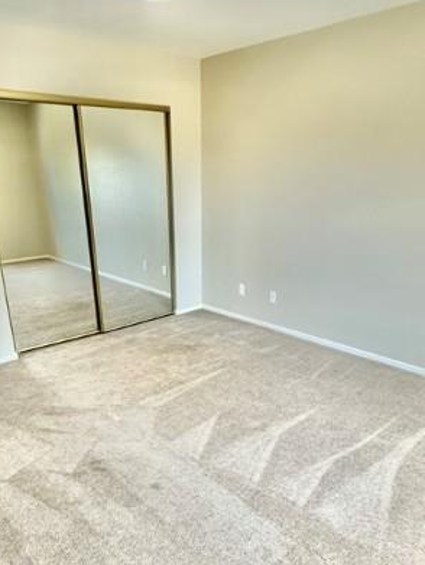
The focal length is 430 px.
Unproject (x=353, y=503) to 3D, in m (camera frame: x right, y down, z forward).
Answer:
(0.67, 1.06, 1.91)

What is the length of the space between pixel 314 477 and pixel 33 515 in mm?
1387

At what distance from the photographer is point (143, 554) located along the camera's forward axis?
1.59m

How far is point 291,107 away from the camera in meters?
3.90

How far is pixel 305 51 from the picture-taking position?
12.3 feet

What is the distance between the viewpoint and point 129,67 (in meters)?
4.05

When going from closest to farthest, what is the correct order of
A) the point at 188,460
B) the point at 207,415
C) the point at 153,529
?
the point at 153,529
the point at 188,460
the point at 207,415

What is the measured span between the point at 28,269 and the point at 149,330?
4.07 feet

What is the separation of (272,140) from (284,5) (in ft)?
3.58

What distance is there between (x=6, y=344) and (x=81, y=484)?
186 centimetres

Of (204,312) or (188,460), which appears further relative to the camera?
(204,312)

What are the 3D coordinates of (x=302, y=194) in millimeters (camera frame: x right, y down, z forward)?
(757, -690, 3897)

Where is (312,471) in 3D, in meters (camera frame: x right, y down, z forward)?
(0.53, 1.01, 2.14)

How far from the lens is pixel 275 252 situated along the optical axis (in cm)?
417

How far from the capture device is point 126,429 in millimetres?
2487

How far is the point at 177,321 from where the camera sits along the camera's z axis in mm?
4488

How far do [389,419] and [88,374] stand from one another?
2165mm

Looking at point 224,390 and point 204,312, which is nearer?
point 224,390

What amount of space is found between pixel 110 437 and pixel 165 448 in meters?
0.35

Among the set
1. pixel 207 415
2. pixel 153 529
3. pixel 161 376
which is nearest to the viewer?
pixel 153 529

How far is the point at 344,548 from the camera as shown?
1651 millimetres

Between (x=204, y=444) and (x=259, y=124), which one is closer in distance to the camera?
(x=204, y=444)

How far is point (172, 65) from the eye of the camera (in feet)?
14.4
